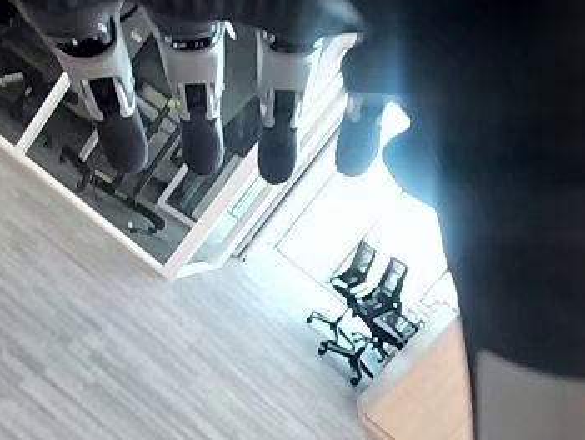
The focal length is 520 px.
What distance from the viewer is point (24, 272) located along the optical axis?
1490mm

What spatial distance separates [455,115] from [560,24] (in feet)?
0.04

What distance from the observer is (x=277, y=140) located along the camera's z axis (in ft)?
0.63

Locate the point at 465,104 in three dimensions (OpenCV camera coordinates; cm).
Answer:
(1.7, -1.2, 5.9)

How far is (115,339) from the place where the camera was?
1.55m

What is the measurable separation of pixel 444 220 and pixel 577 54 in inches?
0.86

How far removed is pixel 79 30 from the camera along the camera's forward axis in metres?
0.10

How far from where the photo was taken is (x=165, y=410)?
1.40 metres

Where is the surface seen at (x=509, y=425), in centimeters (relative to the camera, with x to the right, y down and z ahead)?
(2.8, 2.7, 7.1)

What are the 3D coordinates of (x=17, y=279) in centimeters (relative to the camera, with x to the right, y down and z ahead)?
(-79.7, 16.8, 142.2)

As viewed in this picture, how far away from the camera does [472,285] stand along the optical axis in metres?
0.07

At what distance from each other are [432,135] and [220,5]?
0.135 feet

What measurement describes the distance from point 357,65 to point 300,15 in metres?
0.01

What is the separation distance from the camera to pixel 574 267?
0.196 feet

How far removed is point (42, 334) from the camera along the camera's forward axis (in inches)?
49.79

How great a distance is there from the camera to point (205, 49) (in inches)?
6.29
